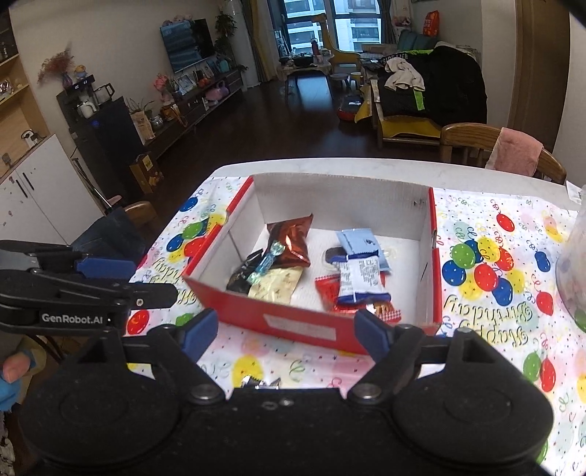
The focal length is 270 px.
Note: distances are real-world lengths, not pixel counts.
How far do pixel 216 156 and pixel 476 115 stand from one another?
7.354ft

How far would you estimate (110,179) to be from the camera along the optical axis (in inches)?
77.35

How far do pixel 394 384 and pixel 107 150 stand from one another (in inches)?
95.30

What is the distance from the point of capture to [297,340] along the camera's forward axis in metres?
0.330

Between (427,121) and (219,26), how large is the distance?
366.4cm

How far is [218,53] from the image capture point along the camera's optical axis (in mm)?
3400

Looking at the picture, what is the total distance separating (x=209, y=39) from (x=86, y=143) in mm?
2770

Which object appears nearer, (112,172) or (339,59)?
(112,172)

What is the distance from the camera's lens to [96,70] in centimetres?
168.4

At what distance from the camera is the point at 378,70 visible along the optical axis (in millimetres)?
1679

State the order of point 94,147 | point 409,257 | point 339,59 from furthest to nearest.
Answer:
point 339,59
point 94,147
point 409,257

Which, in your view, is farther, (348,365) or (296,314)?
(348,365)

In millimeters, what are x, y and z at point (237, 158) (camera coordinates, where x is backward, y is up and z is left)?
(-2292, 804, 439)

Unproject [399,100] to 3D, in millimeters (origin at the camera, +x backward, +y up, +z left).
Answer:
(-1535, 1007, -752)

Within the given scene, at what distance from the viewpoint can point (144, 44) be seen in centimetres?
212.5

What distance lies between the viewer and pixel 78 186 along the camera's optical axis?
154.3 cm

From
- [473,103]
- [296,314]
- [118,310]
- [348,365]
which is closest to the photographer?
[118,310]

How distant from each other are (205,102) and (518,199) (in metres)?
3.560

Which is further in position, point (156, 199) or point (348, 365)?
point (156, 199)

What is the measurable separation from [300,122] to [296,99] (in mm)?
851

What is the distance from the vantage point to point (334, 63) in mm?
3539

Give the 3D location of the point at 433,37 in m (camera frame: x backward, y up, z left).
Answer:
(-1.869, 2.191, -1.509)

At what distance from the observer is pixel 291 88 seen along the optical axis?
3526mm
